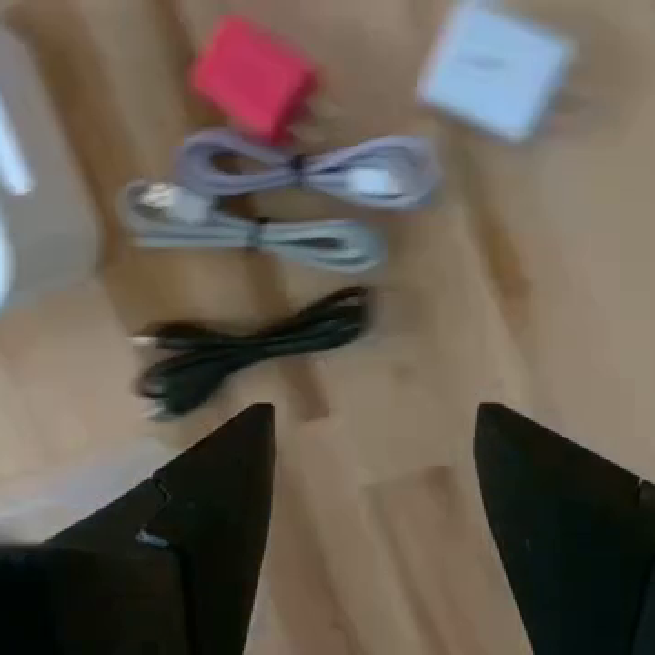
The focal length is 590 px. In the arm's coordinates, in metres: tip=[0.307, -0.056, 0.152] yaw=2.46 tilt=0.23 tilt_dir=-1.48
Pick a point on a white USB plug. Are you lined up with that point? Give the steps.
White USB plug: pixel (501, 57)
Where the gripper would land: (417, 307)
Error right in the picture ≈ 0.030 m
Error up in the picture ≈ 0.099 m
Picture right, in the arm's axes = (cos(yaw), sin(yaw)) = (cos(2.46), sin(2.46)) = (-0.777, 0.630)
Picture up, in the arm's axes = (-sin(yaw), cos(yaw)) = (-0.630, -0.777)
Move = error right × picture right + error up × picture up = 0.030 × (-0.777, 0.630) + 0.099 × (-0.630, -0.777) = (-0.086, -0.058) m
Target = tip + move = (0.307, -0.056) + (-0.086, -0.058) = (0.221, -0.114) m
Distance to move = √((-0.086)² + (-0.058)²) = 0.104 m
Lined up (within 0.02 m)? 0.104 ≥ 0.02, so no
